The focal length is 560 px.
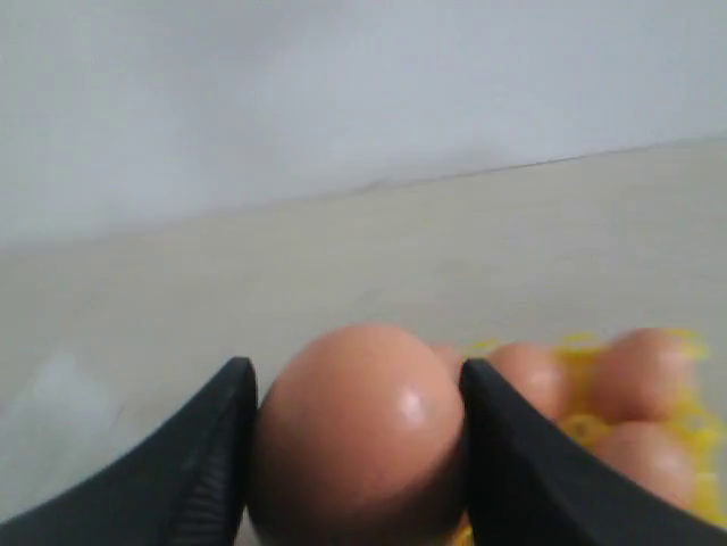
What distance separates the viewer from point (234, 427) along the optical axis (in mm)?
99

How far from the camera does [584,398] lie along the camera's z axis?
0.924 feet

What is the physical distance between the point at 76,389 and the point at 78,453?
69 millimetres

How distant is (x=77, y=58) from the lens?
0.449 m

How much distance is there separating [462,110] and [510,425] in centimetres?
38.9

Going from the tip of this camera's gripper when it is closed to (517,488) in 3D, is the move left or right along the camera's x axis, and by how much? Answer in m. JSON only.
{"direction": "right", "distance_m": 0.023}

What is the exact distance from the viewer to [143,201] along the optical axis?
547 mm

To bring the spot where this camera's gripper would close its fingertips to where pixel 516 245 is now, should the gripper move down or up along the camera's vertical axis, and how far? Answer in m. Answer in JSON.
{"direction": "up", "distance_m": 0.035}

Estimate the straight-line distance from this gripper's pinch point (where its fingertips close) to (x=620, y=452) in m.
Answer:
0.166

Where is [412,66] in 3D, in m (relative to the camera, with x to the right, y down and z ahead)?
(0.039, -0.138, 0.424)

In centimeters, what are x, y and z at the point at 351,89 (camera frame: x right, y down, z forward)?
(-0.8, -12.6, 44.3)

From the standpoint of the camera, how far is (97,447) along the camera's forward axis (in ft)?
1.438

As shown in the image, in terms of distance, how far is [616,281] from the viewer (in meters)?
0.375

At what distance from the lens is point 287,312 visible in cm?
46.2

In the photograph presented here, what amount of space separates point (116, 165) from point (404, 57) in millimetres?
284

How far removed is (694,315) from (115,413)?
427mm

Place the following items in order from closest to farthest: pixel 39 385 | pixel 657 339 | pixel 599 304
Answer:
pixel 657 339, pixel 599 304, pixel 39 385

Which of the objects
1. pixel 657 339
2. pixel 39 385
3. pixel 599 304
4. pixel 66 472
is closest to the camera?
pixel 657 339

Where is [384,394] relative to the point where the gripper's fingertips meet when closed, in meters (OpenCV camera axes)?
(0.004, -0.008, -0.029)

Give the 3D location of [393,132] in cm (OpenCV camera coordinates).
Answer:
(2.7, -9.7, 46.8)

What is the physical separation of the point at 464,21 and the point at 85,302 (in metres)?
0.446

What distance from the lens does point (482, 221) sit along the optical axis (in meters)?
0.455

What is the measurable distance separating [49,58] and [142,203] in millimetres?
149

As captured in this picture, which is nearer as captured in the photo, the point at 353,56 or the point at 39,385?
the point at 353,56

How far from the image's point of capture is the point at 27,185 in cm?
54.5

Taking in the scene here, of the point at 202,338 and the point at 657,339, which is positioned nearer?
the point at 657,339
